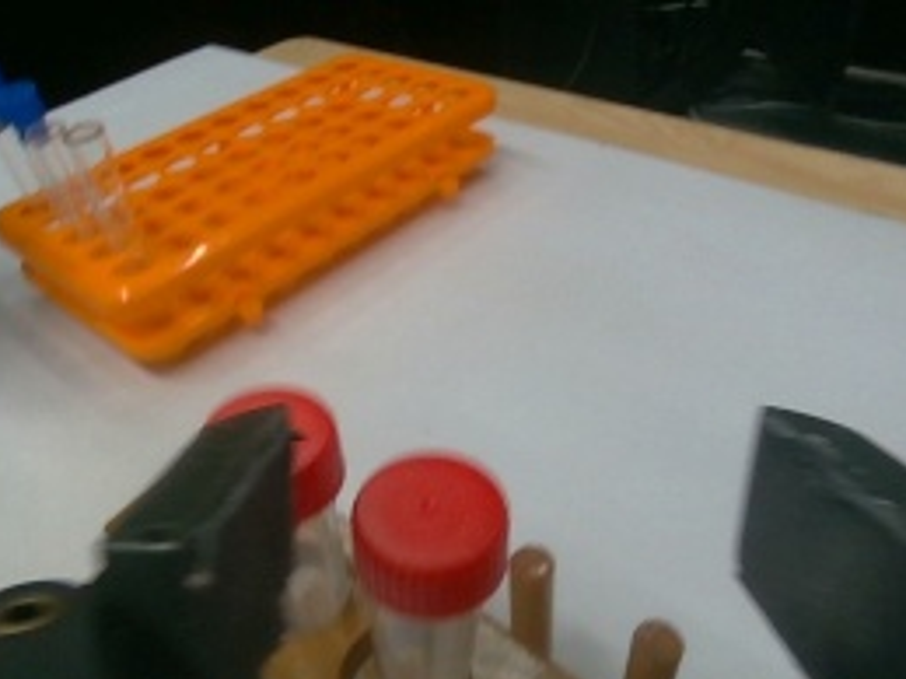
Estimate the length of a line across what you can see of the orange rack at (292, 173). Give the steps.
Physical span ~ 24.4 cm
Edges: (52, 300), (491, 99)
Span in pixels = sqrt((491 - 52)**2 + (300 - 99)**2) = 483 px
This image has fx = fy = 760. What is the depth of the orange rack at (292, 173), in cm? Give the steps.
Depth = focal length * physical span / span in pixels = 760 * 24.4 / 483 = 38.4 cm
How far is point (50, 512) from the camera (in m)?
0.28
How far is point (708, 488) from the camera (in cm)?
26.2
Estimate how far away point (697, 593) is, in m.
0.23
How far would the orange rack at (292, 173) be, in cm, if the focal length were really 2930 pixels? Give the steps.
Depth = focal length * physical span / span in pixels = 2930 * 24.4 / 483 = 148.0 cm
